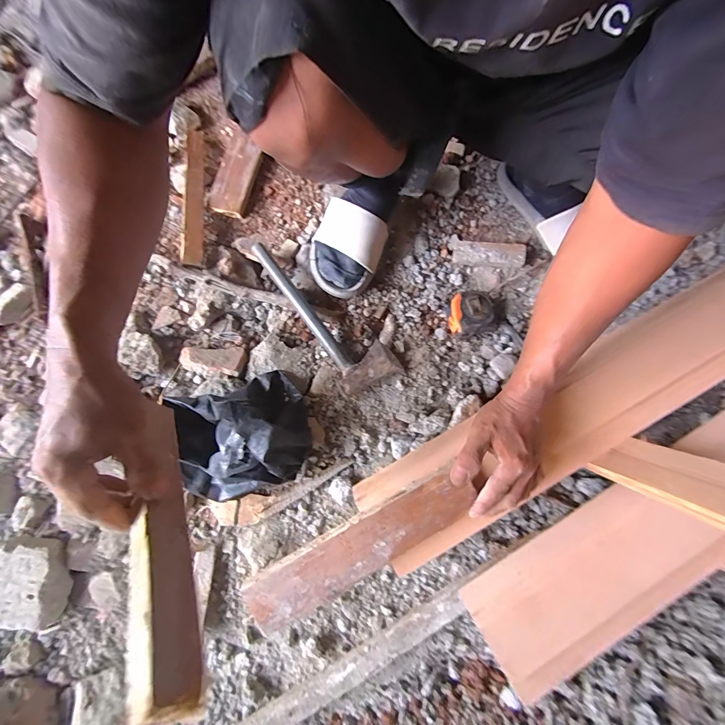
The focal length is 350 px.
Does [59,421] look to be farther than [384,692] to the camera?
No

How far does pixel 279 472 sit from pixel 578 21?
1.552 ft

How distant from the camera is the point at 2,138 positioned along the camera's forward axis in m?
0.629

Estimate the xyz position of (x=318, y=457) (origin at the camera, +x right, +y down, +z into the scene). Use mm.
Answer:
(-63, 135, 507)

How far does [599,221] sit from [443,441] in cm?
27.9

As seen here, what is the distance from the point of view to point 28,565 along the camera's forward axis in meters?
0.444

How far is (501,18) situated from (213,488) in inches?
20.28

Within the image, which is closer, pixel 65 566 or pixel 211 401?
pixel 211 401

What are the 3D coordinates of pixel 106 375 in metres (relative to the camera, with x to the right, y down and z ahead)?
(-0.182, 0.009, 0.254)

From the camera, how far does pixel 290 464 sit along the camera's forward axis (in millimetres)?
456

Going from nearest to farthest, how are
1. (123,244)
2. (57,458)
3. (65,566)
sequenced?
(57,458) → (123,244) → (65,566)

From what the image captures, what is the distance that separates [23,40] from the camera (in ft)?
2.236

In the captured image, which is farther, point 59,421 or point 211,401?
point 211,401

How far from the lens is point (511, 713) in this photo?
418mm

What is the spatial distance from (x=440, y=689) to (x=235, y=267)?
0.638 metres

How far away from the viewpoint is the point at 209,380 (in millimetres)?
505

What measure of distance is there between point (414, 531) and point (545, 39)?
16.83 inches

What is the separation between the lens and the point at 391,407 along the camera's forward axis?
0.514m

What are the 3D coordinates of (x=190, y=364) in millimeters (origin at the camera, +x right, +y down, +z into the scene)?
(-246, 2, 510)

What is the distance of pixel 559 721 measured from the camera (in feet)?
1.345

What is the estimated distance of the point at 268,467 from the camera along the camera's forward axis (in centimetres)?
43.0

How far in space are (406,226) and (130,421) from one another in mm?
512

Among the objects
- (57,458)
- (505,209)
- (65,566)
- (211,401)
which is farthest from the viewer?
(505,209)
